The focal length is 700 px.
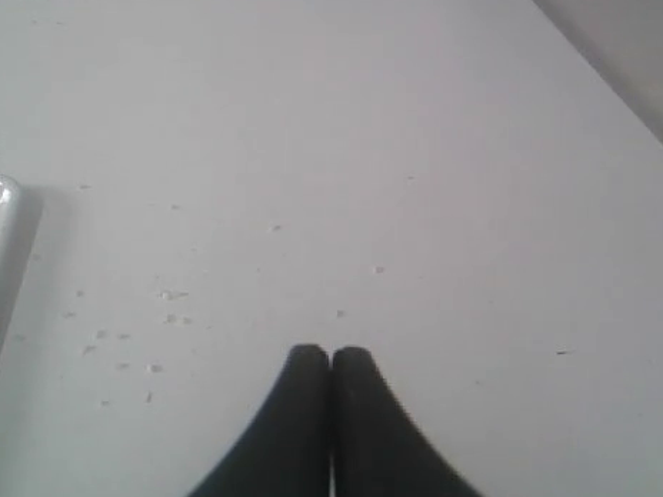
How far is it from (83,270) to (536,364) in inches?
9.44

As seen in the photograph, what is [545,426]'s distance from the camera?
30.6 centimetres

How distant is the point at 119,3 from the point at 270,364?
1.599ft

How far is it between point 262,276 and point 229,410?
3.50 inches

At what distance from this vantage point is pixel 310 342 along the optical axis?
107 millimetres

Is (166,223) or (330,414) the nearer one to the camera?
(330,414)

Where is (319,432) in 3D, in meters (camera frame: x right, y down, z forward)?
(-0.002, 0.026, 0.102)

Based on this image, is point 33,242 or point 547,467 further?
point 33,242

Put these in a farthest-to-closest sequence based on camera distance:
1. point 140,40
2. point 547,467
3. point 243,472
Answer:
point 140,40 > point 547,467 > point 243,472

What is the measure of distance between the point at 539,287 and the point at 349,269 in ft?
0.33

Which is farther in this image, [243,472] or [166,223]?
[166,223]

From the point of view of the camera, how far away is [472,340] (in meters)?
0.34

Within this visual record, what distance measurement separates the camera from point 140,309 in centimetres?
36.3

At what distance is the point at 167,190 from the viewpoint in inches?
17.45

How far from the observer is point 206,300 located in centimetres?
36.8

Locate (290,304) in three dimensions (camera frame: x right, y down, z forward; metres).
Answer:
(-0.021, 0.029, 0.364)

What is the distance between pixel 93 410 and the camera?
31.4 cm

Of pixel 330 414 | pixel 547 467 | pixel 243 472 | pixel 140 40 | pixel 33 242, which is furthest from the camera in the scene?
pixel 140 40

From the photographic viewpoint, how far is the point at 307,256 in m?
0.39

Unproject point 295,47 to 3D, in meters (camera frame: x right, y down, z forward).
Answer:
(-0.032, -0.175, 0.604)

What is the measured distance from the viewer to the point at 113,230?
41.3cm

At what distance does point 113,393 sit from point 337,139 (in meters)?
0.24

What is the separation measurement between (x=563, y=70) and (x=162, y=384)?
1.351ft
